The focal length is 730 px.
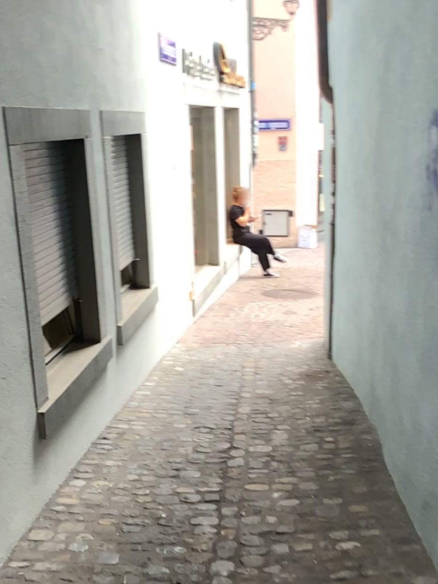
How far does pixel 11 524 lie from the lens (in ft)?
9.64

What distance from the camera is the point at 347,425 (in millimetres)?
4380

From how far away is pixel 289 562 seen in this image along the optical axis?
284 centimetres

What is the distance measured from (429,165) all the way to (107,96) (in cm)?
230

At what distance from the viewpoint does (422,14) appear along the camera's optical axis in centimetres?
290

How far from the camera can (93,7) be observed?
4.25m

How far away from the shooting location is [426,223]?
117 inches

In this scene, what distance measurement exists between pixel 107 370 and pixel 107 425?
1.10 feet

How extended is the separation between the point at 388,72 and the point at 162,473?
2318 millimetres

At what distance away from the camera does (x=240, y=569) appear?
2.81m

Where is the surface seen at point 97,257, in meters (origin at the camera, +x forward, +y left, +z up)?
(4.30, 0.71, 0.20)

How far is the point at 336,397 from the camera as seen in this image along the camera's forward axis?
4920 mm

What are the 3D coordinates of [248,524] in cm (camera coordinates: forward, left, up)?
(317, -13, -103)

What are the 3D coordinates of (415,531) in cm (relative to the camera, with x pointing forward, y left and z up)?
(299, -83, -101)

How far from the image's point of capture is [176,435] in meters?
4.29
